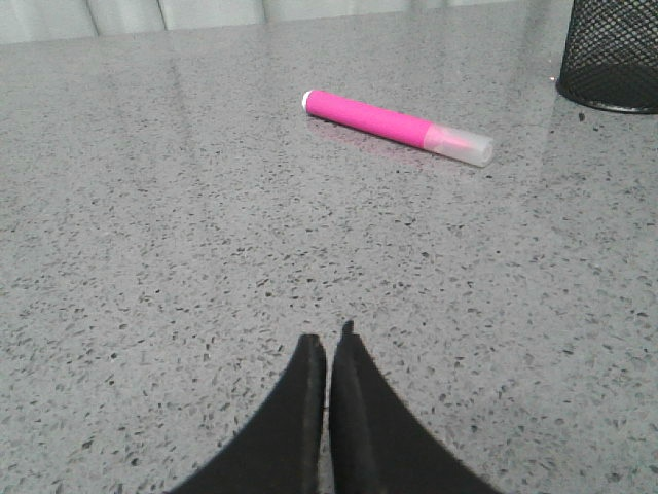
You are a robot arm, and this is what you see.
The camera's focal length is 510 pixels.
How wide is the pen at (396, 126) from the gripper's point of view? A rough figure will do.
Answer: 15 mm
